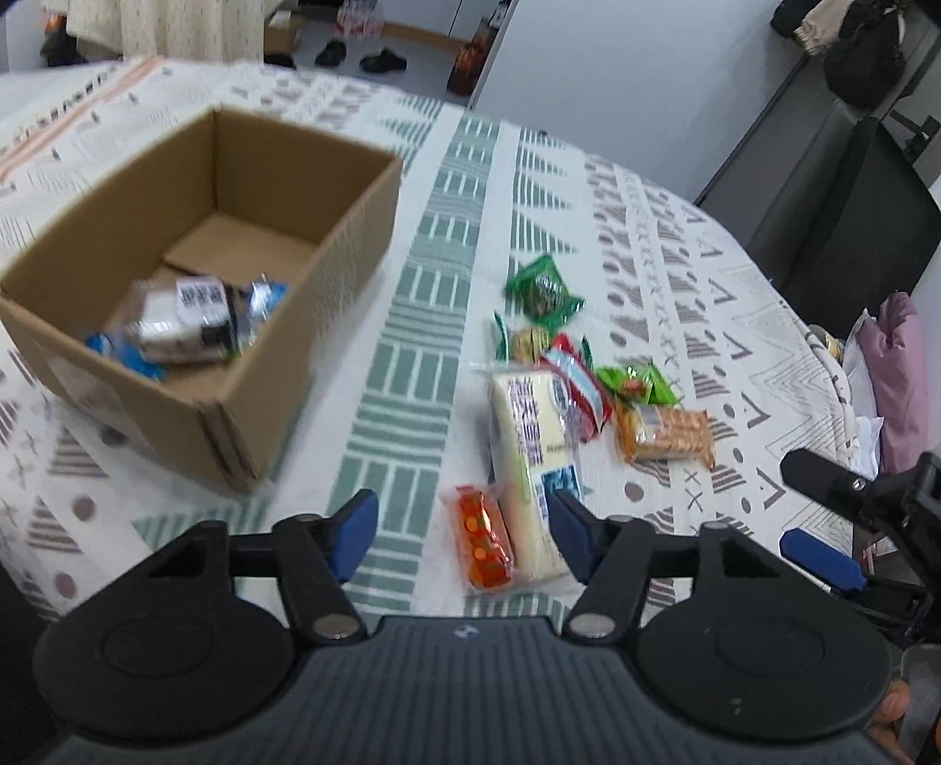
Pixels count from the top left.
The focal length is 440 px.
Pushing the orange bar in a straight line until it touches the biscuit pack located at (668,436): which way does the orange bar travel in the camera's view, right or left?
right
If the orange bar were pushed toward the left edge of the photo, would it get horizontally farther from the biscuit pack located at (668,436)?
yes
